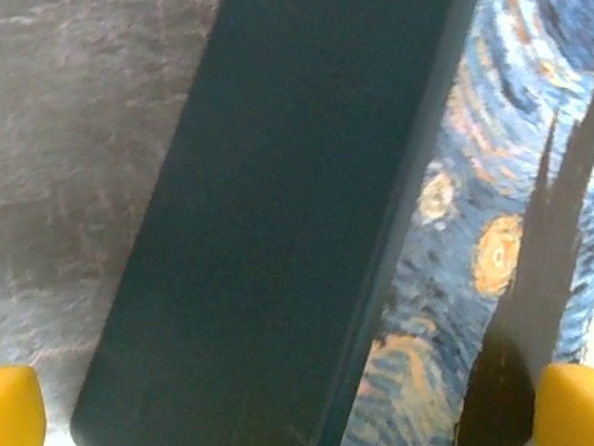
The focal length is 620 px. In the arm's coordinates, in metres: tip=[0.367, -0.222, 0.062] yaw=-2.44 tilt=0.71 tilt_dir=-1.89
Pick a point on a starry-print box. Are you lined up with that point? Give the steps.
Starry-print box: pixel (478, 149)
Where the gripper would land if lowered vertically: (284, 396)
Gap right in the image ≈ 0.014 m
Gap up in the image ≈ 0.038 m
Image right, in the arm's axes = (cos(yaw), sin(yaw)) = (cos(-2.44), sin(-2.44)) = (-0.764, -0.645)
Image up, in the arm's axes = (-sin(yaw), cos(yaw)) = (0.645, -0.764)
Move = gap right · image right + gap up · image up = 0.014 · (-0.764, -0.645) + 0.038 · (0.645, -0.764) = (0.014, -0.038) m
New position = tip + move = (0.367, -0.222) + (0.014, -0.038) = (0.381, -0.260) m
Length of the move = √(0.014² + (-0.038)²) = 0.040 m
Lined up (within 0.02 m)? 0.040 ≥ 0.02, so no
